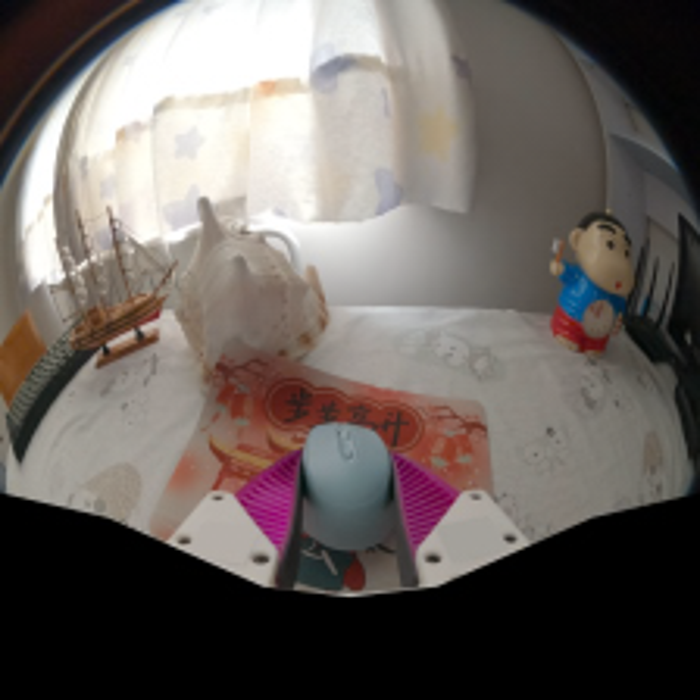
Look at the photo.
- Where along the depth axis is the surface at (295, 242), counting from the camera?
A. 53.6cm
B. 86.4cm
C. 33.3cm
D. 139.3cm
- A
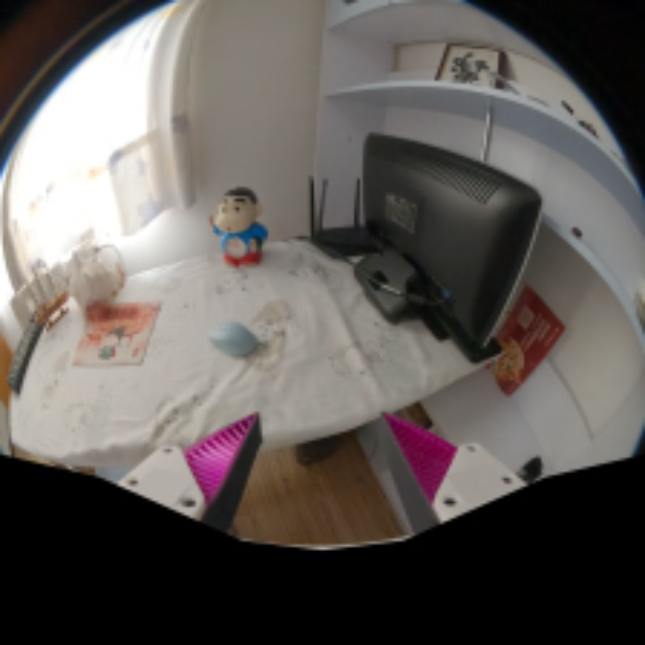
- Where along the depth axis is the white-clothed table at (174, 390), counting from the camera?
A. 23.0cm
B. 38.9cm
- B
